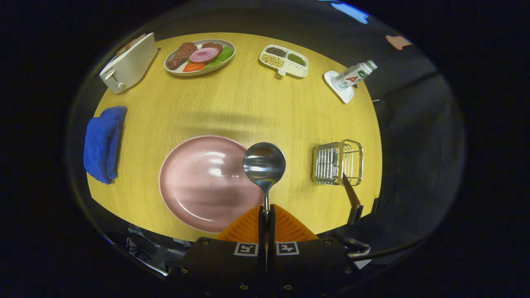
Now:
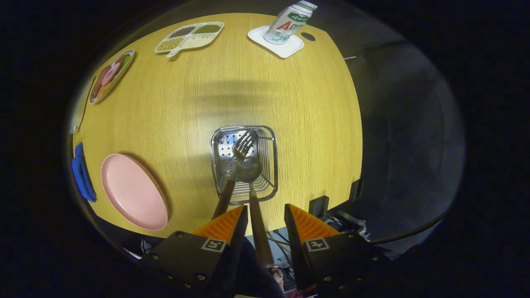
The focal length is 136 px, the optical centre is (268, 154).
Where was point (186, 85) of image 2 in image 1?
[293, 106]
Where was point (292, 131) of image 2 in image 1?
[348, 155]
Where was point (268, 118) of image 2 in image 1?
hidden
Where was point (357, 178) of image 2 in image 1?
[378, 196]
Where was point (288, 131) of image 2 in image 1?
[347, 155]
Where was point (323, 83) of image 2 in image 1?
[363, 125]
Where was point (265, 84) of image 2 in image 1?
[337, 121]
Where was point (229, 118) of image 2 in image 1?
[320, 139]
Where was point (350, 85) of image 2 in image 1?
[376, 127]
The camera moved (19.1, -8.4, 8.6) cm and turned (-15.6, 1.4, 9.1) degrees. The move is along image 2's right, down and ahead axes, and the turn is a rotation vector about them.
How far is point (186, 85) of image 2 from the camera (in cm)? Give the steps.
In image 1: (293, 106)
Lens distortion: too large to triangulate
Depth ~ 20.1 cm
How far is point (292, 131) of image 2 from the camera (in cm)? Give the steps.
In image 1: (348, 155)
Lens distortion: too large to triangulate
Depth ~ 29.3 cm
